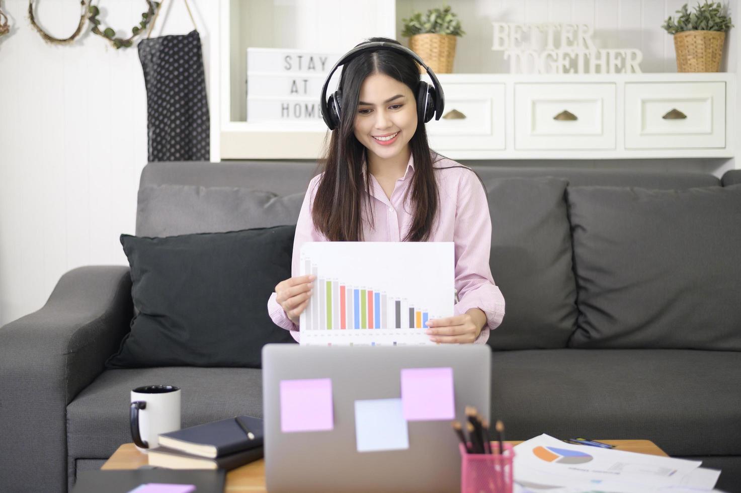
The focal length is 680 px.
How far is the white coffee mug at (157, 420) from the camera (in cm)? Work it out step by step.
Opposite edges: (146, 385), (146, 453)
Physical span parallel to the image plane: about 10.4 cm
Span in the image = 453 - 385 = 68 px
Depth = focal length * physical span / span in the image = 680 * 10.4 / 68 = 104.0 cm
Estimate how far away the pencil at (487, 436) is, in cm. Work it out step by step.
Opposite edges: (484, 421), (488, 454)
Physical span parallel to the image plane: about 3.7 cm
Span in the image = sqrt((488 - 484)^2 + (454 - 421)^2) = 33 px
Depth = focal length * physical span / span in the image = 680 * 3.7 / 33 = 76.2 cm
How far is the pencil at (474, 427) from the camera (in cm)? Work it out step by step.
Opposite edges: (472, 407), (478, 453)
Physical span parallel to the image plane: about 5.2 cm
Span in the image = sqrt((478 - 472)^2 + (453 - 407)^2) = 46 px
Depth = focal length * physical span / span in the image = 680 * 5.2 / 46 = 76.9 cm
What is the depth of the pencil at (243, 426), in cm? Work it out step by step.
Opposite edges: (237, 416), (252, 440)
Physical span parallel to the image plane: about 4.3 cm
Span in the image = sqrt((252 - 237)^2 + (440 - 416)^2) = 28 px
Depth = focal length * physical span / span in the image = 680 * 4.3 / 28 = 104.4 cm
